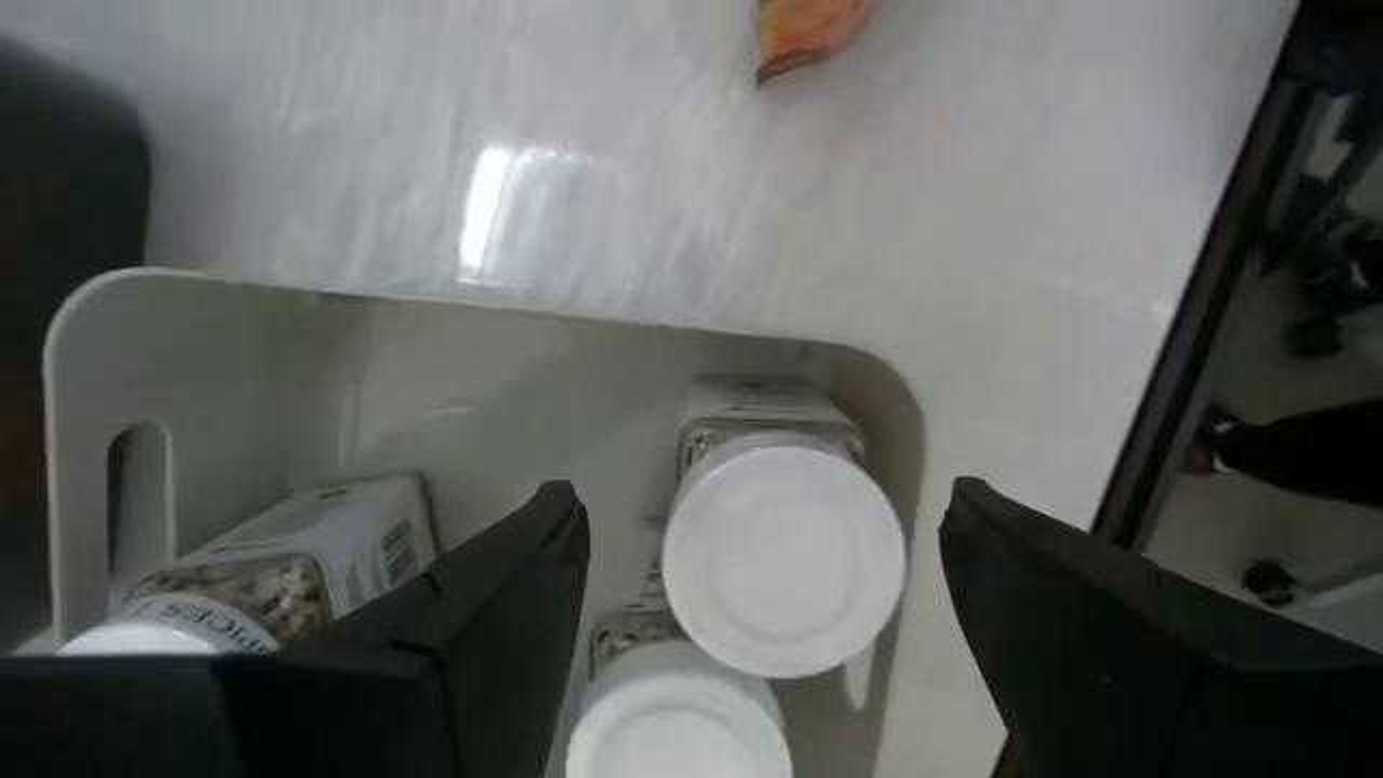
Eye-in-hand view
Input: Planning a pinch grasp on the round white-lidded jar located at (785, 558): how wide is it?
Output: 4.5 centimetres
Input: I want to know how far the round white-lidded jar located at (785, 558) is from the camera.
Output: 13.2 centimetres
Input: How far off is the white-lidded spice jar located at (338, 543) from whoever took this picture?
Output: 18.3 centimetres
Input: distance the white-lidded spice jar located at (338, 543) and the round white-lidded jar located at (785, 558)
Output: 12.2 centimetres
